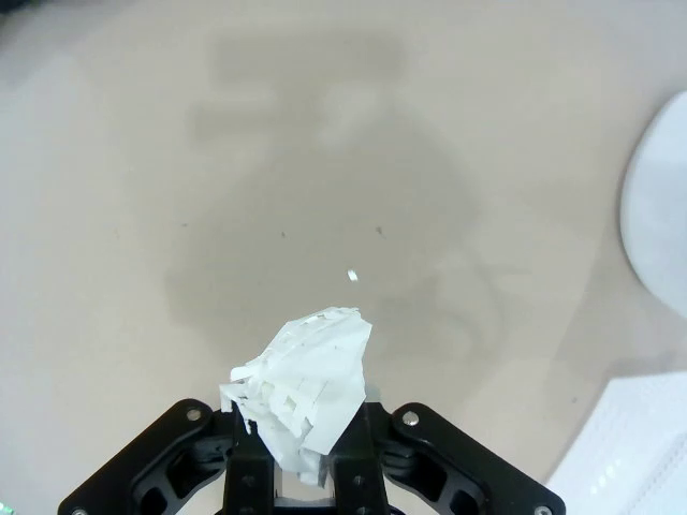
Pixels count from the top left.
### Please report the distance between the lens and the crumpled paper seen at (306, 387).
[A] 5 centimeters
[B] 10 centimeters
[B]

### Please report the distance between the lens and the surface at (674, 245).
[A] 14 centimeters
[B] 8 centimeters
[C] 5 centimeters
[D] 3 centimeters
[A]

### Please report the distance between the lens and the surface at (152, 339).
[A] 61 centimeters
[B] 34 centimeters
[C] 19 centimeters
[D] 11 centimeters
[C]

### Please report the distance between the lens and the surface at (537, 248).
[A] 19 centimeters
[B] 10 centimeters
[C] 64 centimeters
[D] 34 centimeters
[A]

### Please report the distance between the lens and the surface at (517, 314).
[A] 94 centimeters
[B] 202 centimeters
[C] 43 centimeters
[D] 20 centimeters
[D]

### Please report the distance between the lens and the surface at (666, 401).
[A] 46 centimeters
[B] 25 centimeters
[B]

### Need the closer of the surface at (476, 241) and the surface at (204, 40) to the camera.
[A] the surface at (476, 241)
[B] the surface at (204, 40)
[B]

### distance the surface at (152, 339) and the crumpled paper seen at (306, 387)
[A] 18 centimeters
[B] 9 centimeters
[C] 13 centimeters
[C]

